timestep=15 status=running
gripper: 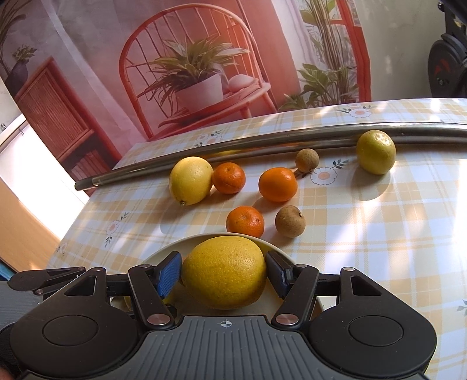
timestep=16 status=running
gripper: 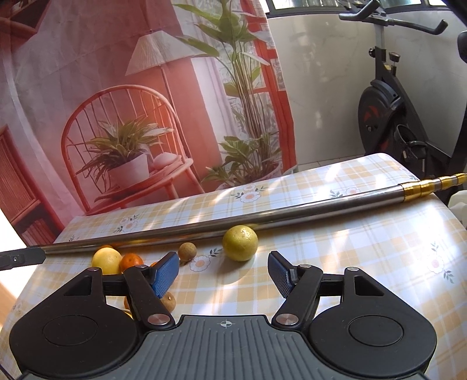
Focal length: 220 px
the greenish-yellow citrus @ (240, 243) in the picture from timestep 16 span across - 2 inches
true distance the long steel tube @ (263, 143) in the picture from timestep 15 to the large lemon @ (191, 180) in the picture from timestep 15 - 4 inches
